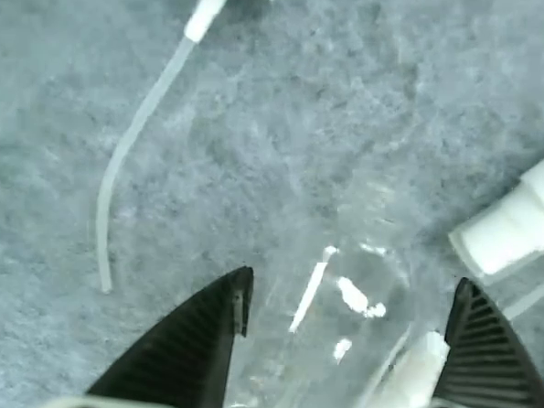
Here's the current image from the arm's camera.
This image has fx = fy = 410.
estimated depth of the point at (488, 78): 4.2 inches
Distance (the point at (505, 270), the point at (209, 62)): 4.3 inches
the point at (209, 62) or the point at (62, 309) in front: the point at (209, 62)
